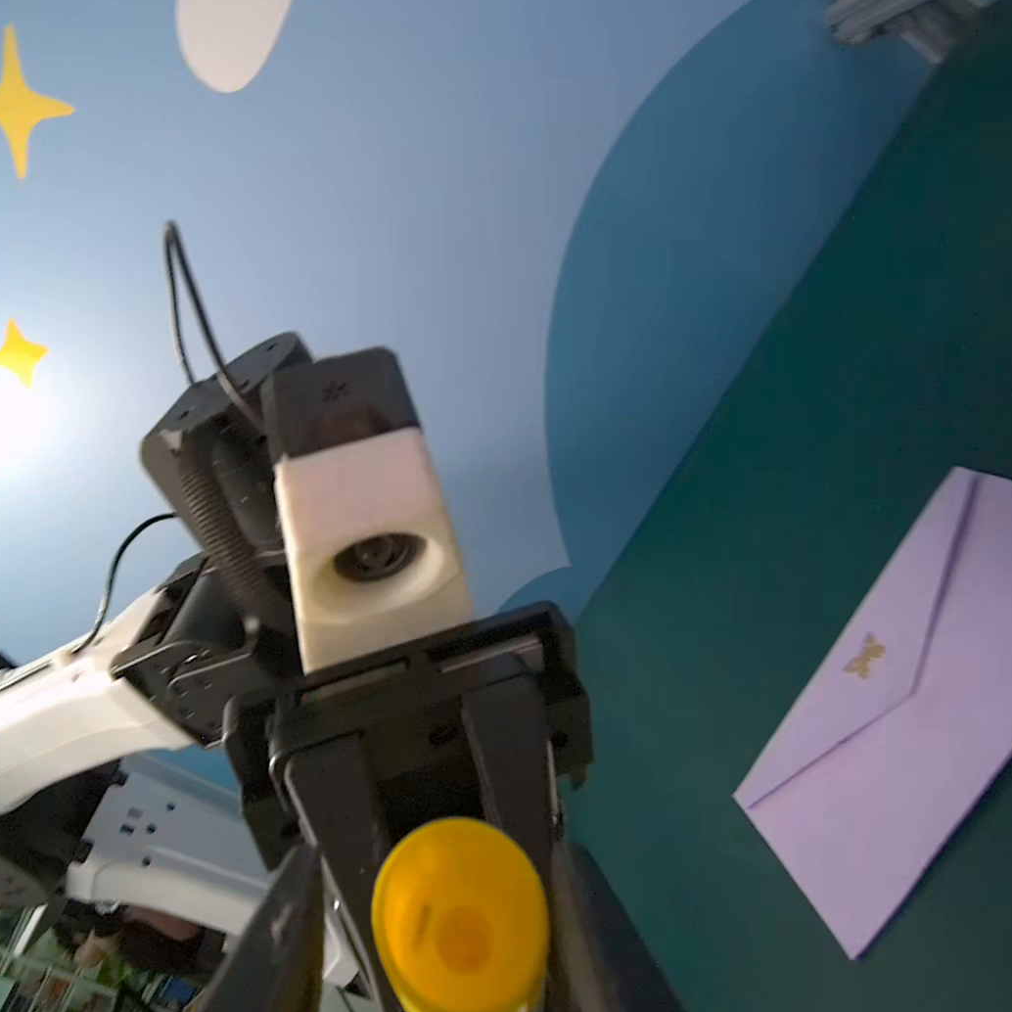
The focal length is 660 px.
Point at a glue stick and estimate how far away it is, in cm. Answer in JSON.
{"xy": [458, 905], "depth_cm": 9.1}
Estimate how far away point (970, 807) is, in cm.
28.7
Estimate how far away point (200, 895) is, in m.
0.411
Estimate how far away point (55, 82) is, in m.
0.551
